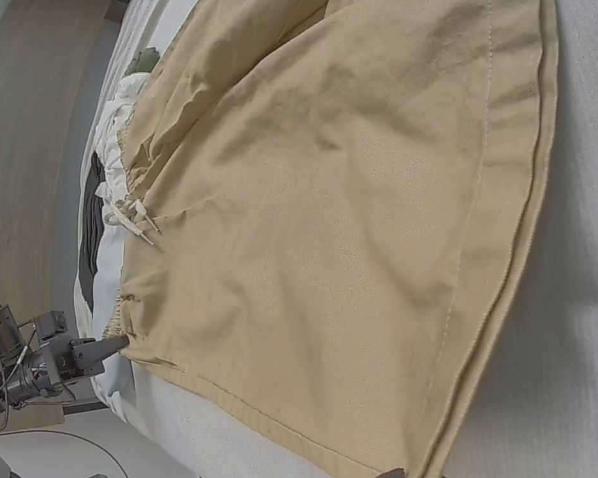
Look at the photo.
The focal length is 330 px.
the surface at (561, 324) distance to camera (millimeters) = 81
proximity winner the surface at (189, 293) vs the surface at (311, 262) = surface at (311, 262)
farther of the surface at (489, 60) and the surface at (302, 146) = surface at (302, 146)
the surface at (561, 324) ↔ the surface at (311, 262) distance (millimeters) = 116
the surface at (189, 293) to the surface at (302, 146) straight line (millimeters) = 162
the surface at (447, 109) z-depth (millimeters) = 118
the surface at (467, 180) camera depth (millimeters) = 108
